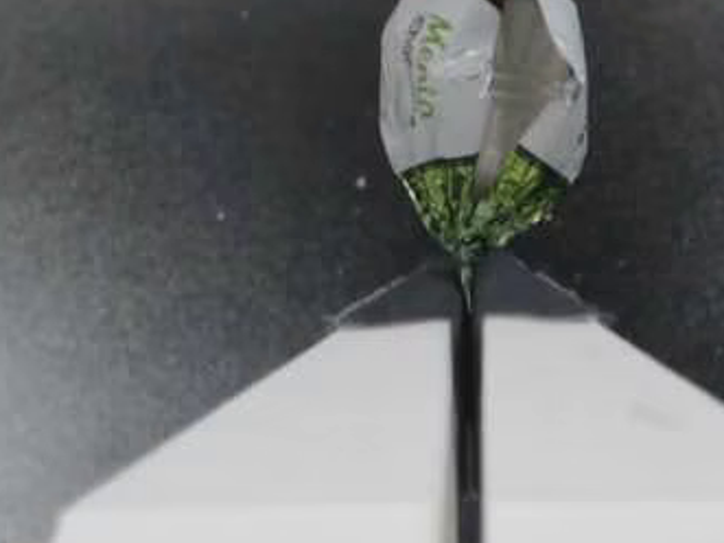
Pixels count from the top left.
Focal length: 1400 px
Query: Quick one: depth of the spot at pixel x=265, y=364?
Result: 36.1 cm
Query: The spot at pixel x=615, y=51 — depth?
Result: 38.7 cm
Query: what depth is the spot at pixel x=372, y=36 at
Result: 39.8 cm
